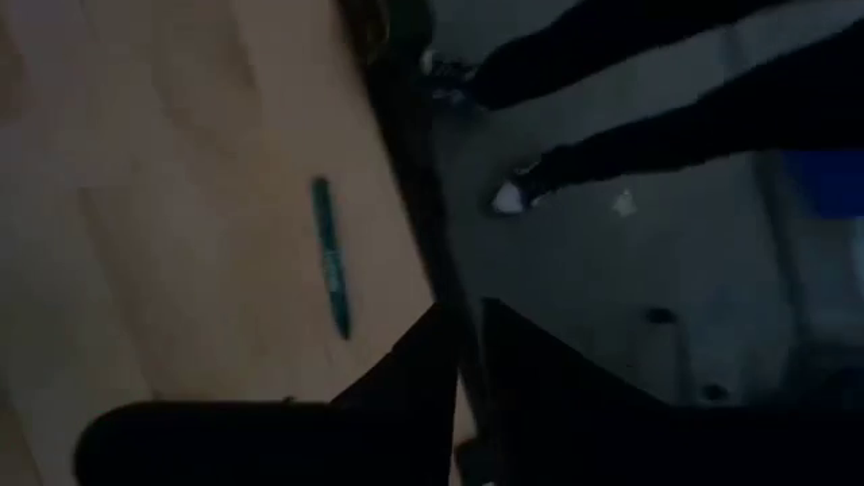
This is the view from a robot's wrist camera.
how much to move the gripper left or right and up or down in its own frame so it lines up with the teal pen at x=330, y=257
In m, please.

Aligning the claw with the teal pen at x=330, y=257 in the gripper's own frame takes 0.071 metres to the left and 0.036 metres down.

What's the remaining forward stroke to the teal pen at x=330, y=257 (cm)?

About 13.7 centimetres along the axis.

